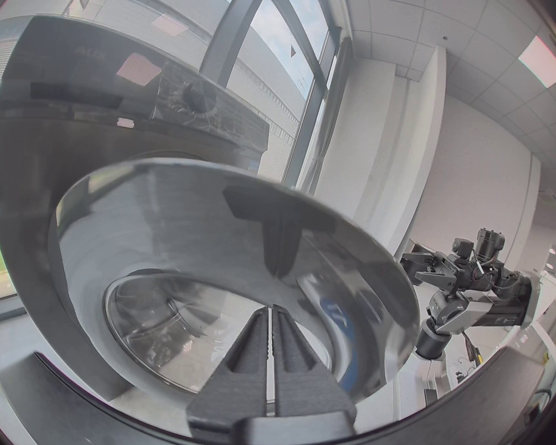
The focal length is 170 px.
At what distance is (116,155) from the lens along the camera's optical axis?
0.168 metres

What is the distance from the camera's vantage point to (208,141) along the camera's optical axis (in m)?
0.310

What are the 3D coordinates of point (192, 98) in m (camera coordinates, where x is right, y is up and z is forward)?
(-0.145, 0.216, 0.235)

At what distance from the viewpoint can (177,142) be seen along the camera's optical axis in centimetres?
25.1

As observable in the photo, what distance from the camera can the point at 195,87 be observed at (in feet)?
0.766

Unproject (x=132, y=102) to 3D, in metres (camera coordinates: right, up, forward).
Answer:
(-0.191, 0.160, 0.149)

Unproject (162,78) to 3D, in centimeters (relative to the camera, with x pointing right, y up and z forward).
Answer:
(-17.1, 21.7, 17.3)

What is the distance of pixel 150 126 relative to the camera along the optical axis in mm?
192

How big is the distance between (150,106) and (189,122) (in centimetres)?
7.9

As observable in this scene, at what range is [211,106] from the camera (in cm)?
28.2

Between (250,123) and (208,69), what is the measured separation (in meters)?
0.635

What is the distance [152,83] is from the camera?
0.163 meters

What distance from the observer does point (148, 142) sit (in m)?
0.205

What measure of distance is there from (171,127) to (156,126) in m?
0.027

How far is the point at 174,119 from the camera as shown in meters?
0.220
